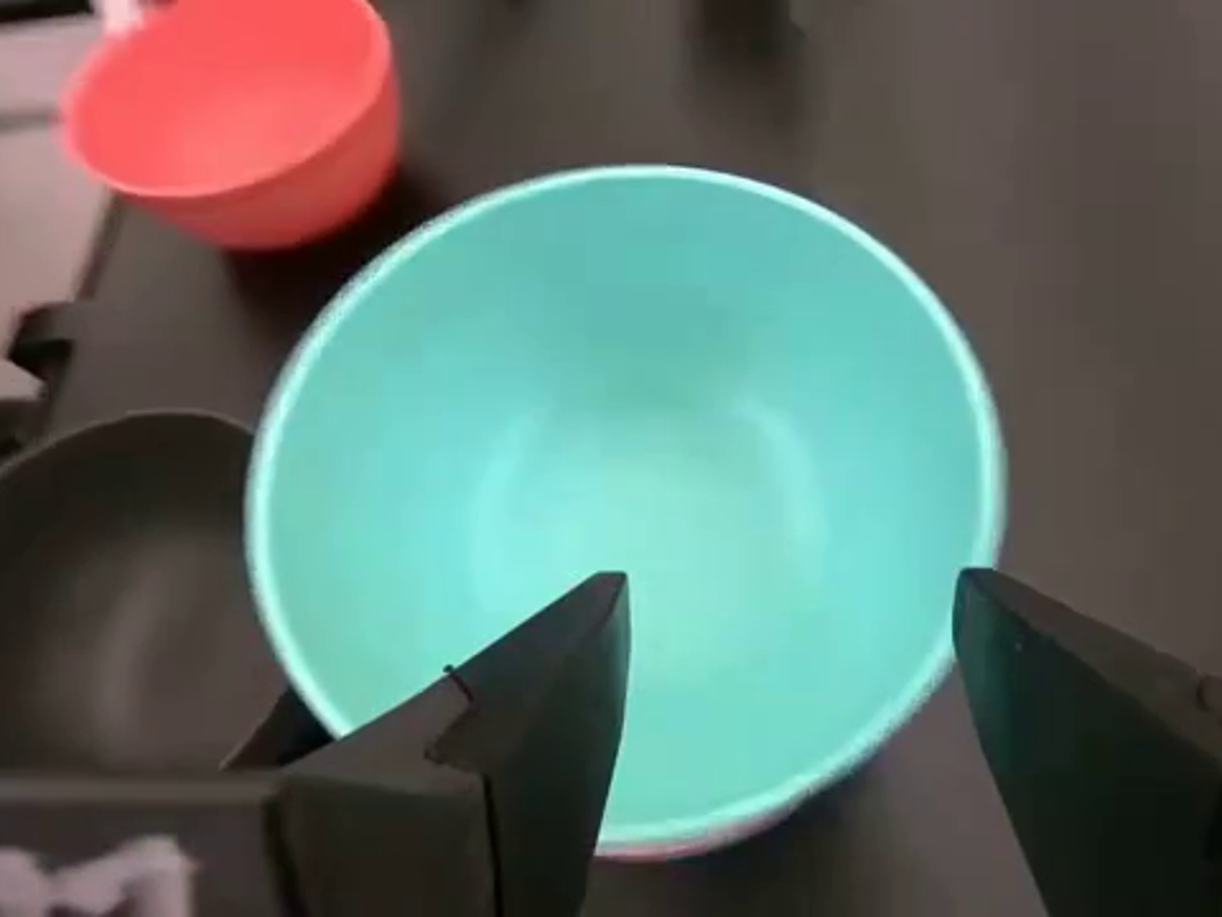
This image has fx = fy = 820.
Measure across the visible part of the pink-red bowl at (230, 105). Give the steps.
Physical size ≈ 14.7 cm
Edge pixels: (64, 124), (398, 124)
Size in pixels = 398 − 64 = 334 px
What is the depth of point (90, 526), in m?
0.31
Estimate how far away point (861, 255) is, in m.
0.19
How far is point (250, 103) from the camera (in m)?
0.43
